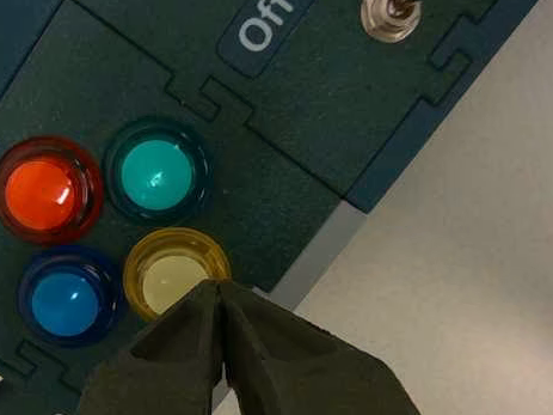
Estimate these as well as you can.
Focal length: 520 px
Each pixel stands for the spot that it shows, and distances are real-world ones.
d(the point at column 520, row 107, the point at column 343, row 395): 22.0 cm.
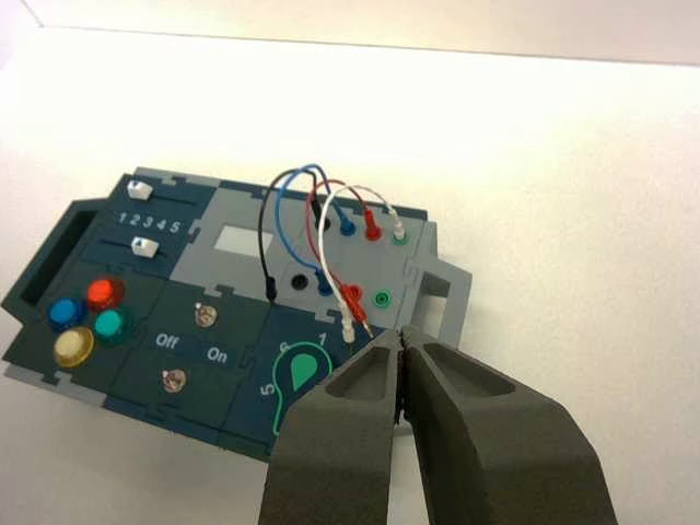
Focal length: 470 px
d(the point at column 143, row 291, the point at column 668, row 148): 52.9 cm.
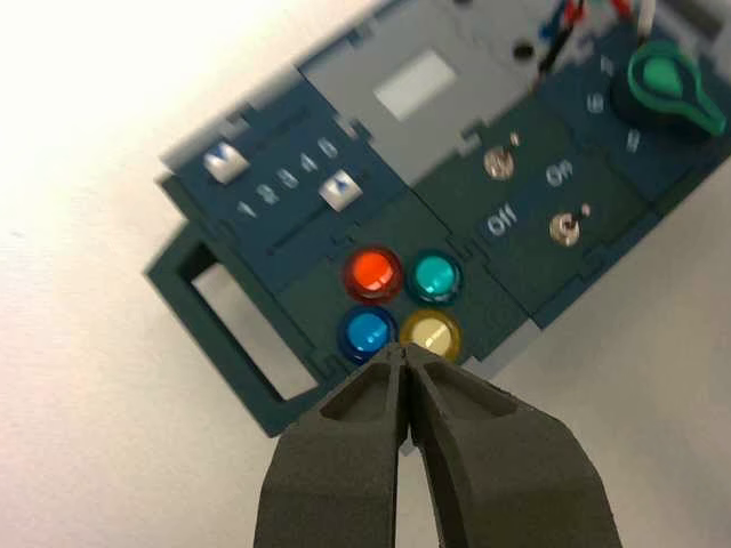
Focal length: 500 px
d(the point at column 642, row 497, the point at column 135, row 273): 38.5 cm.
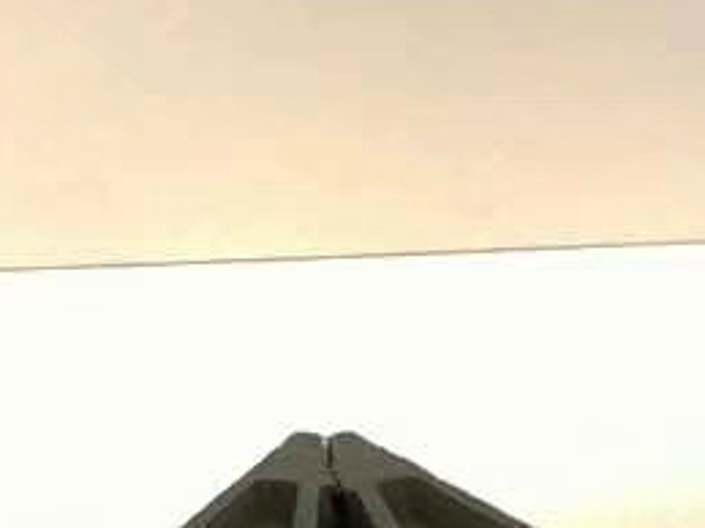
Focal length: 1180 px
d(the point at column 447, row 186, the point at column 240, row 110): 13.8 cm.
